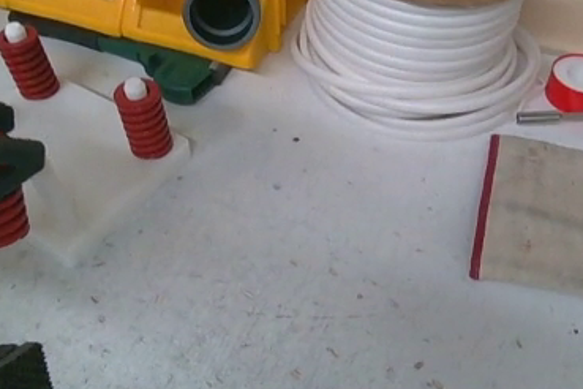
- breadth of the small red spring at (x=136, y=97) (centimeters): 3
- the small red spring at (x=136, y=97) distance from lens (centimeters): 39
